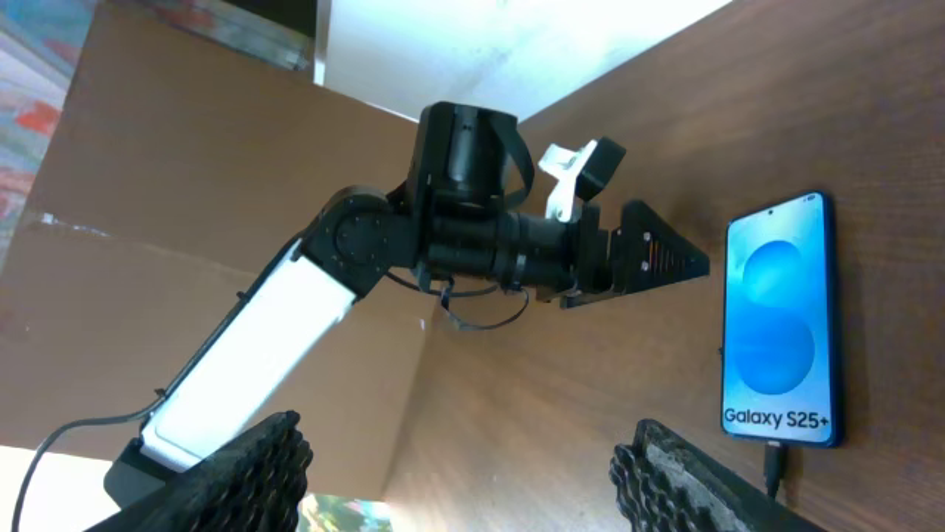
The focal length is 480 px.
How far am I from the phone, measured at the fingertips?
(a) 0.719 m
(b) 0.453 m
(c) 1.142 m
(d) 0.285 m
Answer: d
